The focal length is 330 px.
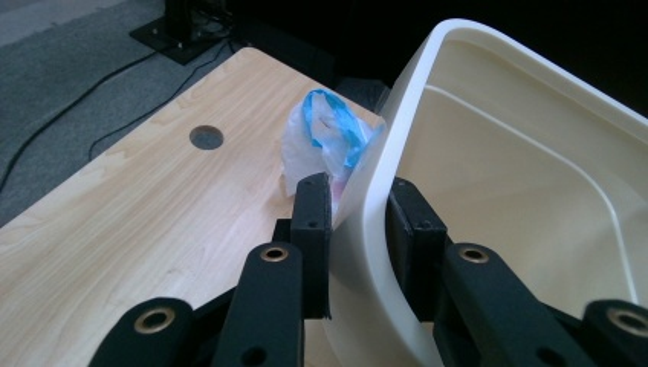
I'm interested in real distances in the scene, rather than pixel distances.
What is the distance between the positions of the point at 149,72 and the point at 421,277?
5.325 ft

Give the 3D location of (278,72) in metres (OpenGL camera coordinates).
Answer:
(-0.086, 0.213, -0.635)

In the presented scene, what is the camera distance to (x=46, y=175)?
104.8 cm

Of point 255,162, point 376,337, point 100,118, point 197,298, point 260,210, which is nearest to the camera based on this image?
point 376,337

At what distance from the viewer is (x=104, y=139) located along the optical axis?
1.176 meters

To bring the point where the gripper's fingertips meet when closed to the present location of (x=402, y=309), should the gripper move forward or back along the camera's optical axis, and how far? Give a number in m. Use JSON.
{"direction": "back", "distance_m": 0.041}

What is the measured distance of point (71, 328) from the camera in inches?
12.57

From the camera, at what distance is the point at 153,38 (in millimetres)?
1519

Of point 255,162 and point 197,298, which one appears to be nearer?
point 197,298

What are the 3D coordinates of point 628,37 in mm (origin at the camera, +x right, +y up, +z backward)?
(855, 410, -925)

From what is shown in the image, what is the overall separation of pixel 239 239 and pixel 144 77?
1278 millimetres

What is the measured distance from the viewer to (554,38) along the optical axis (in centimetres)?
102.6

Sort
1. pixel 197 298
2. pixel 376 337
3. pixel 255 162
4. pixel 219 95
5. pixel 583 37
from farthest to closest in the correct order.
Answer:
1. pixel 583 37
2. pixel 219 95
3. pixel 255 162
4. pixel 197 298
5. pixel 376 337

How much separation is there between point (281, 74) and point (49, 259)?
0.459m

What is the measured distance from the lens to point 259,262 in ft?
0.221

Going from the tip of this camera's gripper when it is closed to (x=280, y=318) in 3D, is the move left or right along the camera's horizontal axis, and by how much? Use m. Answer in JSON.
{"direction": "left", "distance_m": 0.017}

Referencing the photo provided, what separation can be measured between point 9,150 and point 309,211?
1.401 m

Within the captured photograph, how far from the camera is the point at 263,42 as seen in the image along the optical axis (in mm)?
1601

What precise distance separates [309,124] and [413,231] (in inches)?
13.20

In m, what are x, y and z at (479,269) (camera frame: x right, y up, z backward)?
(0.030, -0.017, -0.064)

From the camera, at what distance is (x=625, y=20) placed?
91.0 centimetres

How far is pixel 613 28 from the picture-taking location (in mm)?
932

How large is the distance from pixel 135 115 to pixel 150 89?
0.157 meters

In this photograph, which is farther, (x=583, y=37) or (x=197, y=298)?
(x=583, y=37)

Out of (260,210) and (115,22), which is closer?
(260,210)

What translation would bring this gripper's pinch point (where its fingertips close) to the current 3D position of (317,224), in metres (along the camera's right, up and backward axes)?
(-0.011, -0.002, 0.035)

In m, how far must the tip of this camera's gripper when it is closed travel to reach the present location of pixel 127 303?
0.338
